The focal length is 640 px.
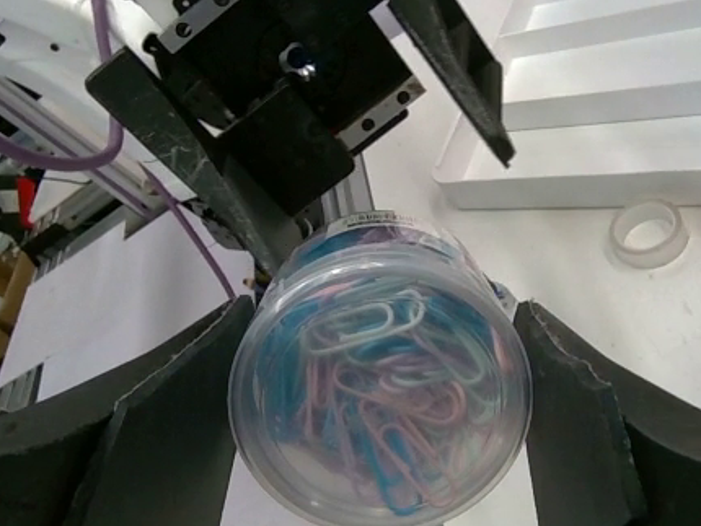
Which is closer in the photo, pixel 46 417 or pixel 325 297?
pixel 46 417

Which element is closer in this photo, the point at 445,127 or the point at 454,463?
the point at 454,463

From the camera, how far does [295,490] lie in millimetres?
125

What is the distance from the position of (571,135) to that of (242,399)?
1.622 ft

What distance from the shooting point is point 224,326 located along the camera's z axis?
125 mm

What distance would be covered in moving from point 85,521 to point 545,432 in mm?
78

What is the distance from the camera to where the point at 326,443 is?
123 mm

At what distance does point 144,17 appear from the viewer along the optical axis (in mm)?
379

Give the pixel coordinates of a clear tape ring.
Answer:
[648, 233]

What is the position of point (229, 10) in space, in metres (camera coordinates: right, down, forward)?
(-0.049, -0.102, 0.261)

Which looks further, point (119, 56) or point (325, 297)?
point (119, 56)

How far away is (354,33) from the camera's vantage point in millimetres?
266

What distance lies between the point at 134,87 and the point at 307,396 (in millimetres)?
173

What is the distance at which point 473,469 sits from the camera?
12.3cm

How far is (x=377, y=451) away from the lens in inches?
4.84

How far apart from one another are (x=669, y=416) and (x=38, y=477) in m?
0.071

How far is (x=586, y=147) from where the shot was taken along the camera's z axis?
0.528m

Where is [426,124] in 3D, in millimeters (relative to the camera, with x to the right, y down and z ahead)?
(83, -152, 692)
